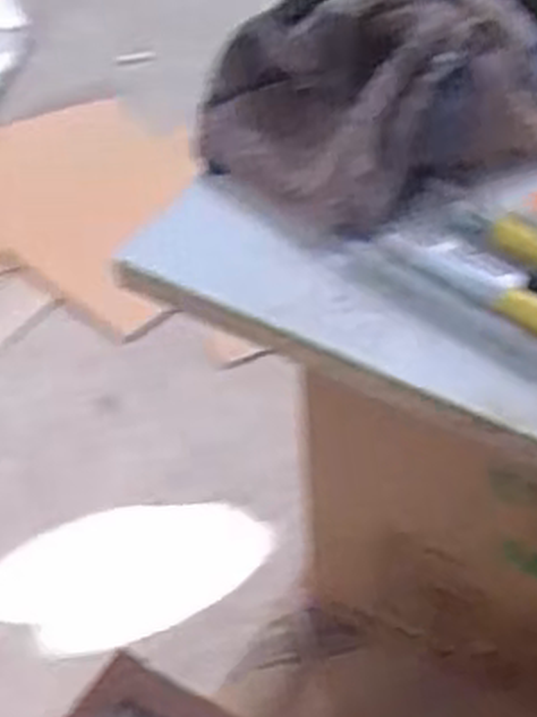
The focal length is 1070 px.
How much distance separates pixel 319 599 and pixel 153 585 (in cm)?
77.2

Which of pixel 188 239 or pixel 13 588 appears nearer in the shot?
pixel 188 239

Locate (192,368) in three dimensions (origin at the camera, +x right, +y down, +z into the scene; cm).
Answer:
(-12.2, 1.7, 177.6)

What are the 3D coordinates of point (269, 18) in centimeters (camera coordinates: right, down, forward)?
(0.1, -17.5, 56.7)

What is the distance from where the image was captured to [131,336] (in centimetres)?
182.2

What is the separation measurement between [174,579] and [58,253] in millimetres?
690

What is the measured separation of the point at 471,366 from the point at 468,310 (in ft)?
0.10

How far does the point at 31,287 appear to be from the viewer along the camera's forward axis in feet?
6.26

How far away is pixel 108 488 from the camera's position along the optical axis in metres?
1.62

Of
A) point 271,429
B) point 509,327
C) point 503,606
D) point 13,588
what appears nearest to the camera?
point 509,327

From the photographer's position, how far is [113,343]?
182.2 centimetres

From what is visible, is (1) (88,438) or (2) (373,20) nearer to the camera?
(2) (373,20)

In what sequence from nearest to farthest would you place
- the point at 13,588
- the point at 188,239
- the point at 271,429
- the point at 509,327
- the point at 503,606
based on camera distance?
the point at 509,327
the point at 188,239
the point at 503,606
the point at 13,588
the point at 271,429

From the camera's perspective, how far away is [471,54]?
0.52 metres

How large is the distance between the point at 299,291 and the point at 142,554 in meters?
1.10

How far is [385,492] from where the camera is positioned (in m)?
0.62

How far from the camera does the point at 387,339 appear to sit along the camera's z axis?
47.7cm

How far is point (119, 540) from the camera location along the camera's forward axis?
155.4 centimetres

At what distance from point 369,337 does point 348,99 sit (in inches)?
5.04

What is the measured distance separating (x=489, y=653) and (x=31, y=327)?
1273 millimetres

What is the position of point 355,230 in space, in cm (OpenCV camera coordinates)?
(4.2, -6.1, 51.7)

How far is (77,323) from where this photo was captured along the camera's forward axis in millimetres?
1861
